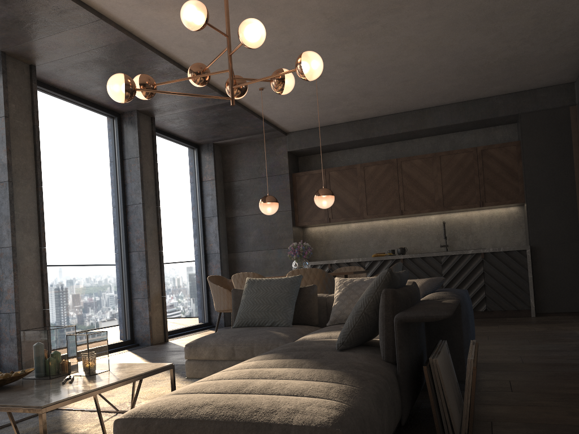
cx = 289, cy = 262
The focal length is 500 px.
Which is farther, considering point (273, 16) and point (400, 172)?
point (400, 172)

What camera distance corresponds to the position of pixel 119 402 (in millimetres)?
3271

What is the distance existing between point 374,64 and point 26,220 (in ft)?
13.0

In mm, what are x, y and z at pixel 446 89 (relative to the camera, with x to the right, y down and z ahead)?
(2057, -2263, 6522)

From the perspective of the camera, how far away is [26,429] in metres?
2.79

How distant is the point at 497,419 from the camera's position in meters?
2.48

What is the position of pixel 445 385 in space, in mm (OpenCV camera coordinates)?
(714, 562, 2281)

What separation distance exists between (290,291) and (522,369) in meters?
1.80

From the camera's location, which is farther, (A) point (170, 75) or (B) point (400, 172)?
(B) point (400, 172)

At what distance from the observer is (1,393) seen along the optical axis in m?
2.34

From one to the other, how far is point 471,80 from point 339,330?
438 centimetres

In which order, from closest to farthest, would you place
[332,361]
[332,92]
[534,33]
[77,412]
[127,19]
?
[332,361]
[77,412]
[127,19]
[534,33]
[332,92]

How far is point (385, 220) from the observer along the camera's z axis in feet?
26.0

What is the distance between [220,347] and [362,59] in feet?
11.8

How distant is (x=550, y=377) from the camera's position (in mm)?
3273

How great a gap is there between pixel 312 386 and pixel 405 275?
124cm

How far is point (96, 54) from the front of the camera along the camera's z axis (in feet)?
15.7

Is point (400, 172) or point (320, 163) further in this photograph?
point (320, 163)

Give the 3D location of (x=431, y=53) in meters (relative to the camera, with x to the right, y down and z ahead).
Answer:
(1.53, -2.25, 5.37)

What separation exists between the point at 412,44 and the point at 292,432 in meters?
4.73

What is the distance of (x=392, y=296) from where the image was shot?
7.73 ft

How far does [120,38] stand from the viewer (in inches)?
177

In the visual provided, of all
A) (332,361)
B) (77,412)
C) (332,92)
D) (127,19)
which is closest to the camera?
(332,361)
